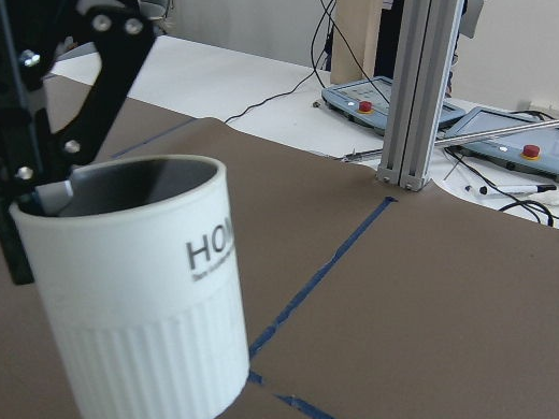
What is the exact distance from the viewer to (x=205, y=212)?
0.635 ft

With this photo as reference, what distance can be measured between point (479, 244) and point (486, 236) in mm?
22

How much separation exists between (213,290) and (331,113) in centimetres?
106.0

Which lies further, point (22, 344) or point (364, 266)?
point (364, 266)

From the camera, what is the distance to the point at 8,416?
390 mm

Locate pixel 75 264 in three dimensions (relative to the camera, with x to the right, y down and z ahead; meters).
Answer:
(-0.073, 0.020, 0.180)

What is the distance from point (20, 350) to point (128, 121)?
0.523 meters

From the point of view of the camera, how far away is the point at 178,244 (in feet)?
0.613

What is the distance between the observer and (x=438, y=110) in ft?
2.041

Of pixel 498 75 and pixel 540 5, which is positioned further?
pixel 498 75

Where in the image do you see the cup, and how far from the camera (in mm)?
(146, 322), 190 mm

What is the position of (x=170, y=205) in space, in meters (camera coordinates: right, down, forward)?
(-0.040, -0.001, 0.182)

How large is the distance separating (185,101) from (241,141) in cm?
49.3

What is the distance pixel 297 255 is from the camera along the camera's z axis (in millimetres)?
572

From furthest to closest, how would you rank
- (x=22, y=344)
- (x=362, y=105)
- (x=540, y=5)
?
(x=540, y=5), (x=362, y=105), (x=22, y=344)

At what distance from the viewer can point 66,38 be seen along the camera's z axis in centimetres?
17.1

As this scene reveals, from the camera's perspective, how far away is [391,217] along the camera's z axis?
64.0 cm

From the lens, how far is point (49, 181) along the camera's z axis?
0.612 feet
